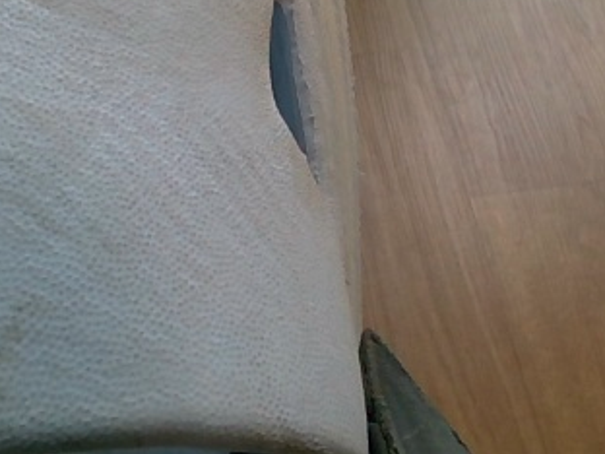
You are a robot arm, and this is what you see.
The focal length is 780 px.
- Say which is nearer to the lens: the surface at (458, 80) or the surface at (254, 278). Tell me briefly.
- The surface at (254, 278) sits closer.
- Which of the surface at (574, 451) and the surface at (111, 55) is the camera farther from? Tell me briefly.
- It's the surface at (574, 451).
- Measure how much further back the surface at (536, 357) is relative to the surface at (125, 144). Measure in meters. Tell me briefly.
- The surface at (536, 357) sits 0.446 m further back.
